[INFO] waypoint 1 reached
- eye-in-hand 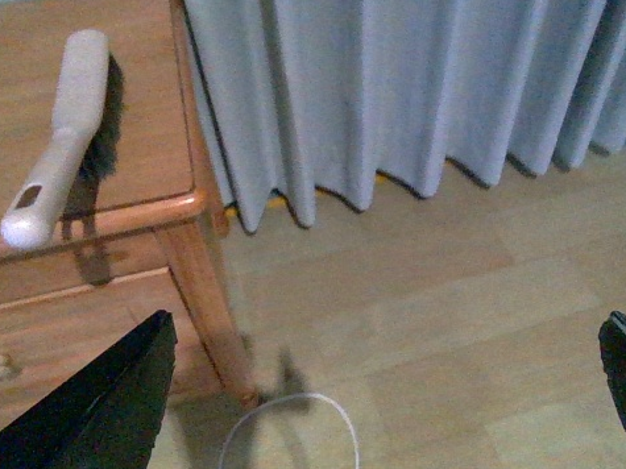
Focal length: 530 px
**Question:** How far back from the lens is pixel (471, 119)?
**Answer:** ~101.0 cm

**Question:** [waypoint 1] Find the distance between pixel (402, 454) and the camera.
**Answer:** ~77.5 cm

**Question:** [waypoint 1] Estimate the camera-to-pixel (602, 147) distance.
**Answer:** ~117.1 cm

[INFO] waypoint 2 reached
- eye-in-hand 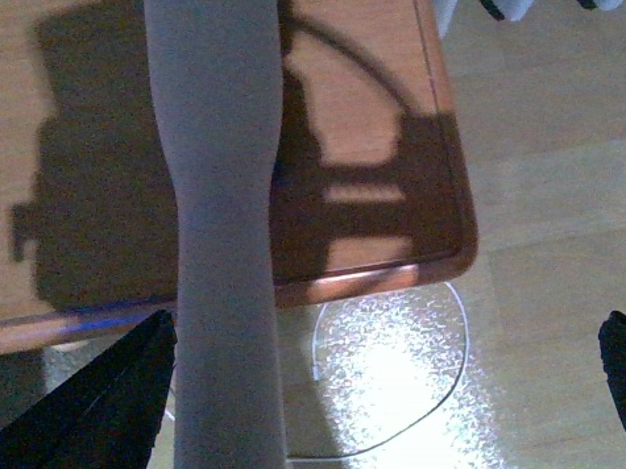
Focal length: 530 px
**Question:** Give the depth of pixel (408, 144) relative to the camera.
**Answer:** ~19.2 cm

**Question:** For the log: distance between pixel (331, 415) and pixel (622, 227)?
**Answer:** ~48.9 cm

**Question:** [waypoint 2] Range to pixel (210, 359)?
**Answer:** ~11.9 cm

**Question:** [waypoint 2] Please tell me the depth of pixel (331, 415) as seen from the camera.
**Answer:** ~68.2 cm

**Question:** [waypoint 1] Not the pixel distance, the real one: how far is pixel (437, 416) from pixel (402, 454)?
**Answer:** ~8.1 cm

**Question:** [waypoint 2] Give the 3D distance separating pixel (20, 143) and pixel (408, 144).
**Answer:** ~14.4 cm

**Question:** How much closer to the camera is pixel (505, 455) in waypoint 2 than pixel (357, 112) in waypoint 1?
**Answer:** 21.3 cm

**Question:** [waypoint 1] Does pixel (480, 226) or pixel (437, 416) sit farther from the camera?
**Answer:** pixel (480, 226)

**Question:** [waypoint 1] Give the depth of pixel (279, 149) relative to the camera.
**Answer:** ~95.4 cm

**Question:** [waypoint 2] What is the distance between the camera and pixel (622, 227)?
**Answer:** ~72.9 cm

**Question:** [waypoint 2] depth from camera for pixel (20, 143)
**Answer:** ~19.9 cm

